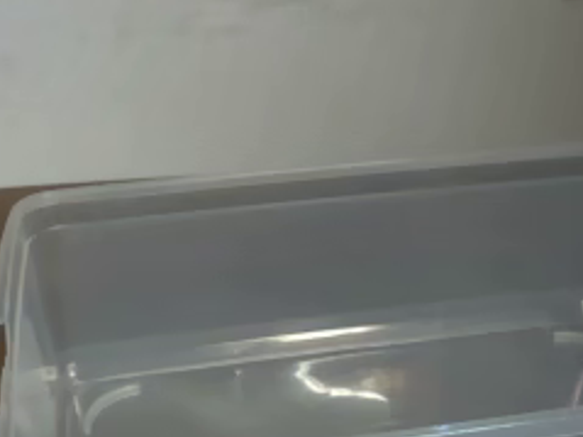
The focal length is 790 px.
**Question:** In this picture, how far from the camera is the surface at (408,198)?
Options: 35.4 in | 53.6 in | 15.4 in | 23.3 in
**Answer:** 15.4 in

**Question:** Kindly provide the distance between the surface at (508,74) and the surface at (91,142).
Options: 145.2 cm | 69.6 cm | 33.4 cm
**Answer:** 33.4 cm

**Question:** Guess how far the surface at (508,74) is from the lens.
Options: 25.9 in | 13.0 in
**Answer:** 25.9 in

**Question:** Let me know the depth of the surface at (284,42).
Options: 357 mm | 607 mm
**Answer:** 607 mm

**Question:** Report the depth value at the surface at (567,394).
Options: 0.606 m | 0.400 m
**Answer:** 0.400 m

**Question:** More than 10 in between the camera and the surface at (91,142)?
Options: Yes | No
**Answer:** Yes

